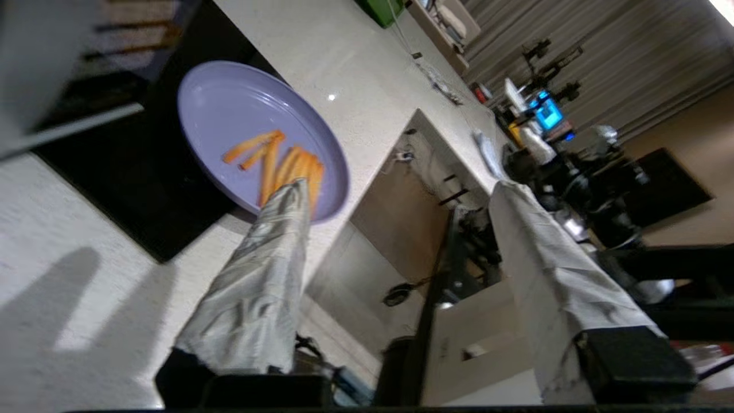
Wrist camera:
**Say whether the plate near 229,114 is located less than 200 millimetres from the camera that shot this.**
Nope

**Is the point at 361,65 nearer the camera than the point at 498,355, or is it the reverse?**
The point at 498,355

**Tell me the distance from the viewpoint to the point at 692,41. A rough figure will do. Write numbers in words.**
Two thousand nine hundred twenty-nine millimetres

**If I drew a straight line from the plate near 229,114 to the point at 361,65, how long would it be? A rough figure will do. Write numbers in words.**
Three hundred ninety-one millimetres

